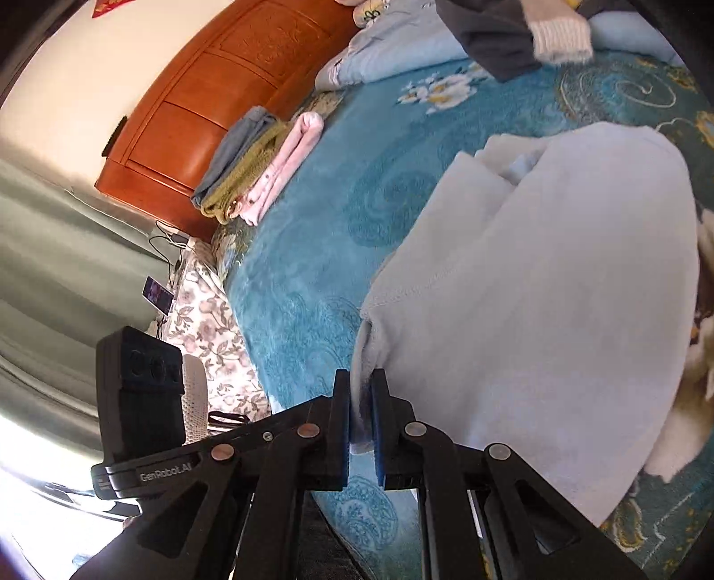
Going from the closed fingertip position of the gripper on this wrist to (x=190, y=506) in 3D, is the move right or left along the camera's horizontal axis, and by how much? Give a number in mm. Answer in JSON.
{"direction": "left", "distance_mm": 42}

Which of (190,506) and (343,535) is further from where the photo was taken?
(343,535)

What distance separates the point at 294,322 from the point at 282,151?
0.42 metres

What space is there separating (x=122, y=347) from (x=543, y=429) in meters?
0.23

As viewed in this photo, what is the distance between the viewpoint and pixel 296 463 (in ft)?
0.21

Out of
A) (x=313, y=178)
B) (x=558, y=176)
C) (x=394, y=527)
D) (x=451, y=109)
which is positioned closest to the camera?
(x=558, y=176)

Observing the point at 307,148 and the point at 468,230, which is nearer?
the point at 468,230

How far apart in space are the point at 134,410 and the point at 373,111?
0.54 metres

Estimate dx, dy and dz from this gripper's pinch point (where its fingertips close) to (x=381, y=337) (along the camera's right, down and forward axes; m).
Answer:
(0.012, -0.021, 0.012)

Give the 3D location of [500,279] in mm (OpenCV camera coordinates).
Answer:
(69, -14, 120)

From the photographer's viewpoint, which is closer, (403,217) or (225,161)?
(403,217)

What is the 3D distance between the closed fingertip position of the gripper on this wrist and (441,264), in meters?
0.07

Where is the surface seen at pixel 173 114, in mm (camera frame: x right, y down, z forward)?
(-687, -726, 662)

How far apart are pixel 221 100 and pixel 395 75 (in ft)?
2.44

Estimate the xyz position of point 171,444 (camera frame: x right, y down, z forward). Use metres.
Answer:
(-0.127, 0.094, 0.139)

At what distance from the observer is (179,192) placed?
2.677 ft

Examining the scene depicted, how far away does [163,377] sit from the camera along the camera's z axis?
160 mm

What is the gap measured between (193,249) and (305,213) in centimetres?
58.2

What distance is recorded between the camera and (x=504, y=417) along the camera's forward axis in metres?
0.10

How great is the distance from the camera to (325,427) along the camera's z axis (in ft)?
0.28

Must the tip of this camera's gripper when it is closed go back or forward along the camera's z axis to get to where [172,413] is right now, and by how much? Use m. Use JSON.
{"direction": "forward", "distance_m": 0.027}

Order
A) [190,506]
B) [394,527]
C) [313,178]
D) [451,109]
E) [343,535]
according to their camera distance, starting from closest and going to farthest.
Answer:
[190,506]
[394,527]
[343,535]
[451,109]
[313,178]

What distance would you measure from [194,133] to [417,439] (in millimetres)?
1145

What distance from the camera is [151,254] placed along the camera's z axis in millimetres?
969

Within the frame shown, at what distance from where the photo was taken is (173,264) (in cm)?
99.1

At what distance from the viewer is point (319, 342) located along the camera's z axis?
278mm

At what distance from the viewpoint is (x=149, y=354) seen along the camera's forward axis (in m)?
0.15
